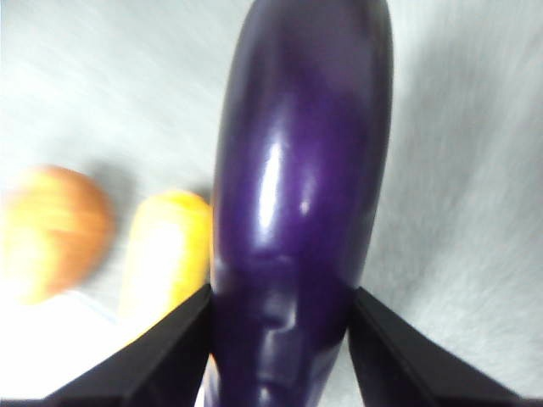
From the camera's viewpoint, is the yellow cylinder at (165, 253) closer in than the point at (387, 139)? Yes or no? No.
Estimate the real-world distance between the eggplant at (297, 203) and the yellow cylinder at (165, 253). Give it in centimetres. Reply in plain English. They're about 16.0 cm apart.
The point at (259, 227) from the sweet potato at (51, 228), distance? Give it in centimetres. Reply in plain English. Roughly 20.3 cm in a straight line.
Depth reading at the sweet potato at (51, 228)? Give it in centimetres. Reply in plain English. It's roughly 23.5 cm from the lens.
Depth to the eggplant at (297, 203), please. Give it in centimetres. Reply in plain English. 8.0 cm.
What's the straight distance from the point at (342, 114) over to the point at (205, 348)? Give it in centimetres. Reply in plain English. That's roughly 7.4 cm.
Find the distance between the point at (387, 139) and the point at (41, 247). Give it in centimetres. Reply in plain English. Roughly 22.4 cm.
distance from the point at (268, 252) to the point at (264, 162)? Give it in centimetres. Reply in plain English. Just about 2.0 cm.
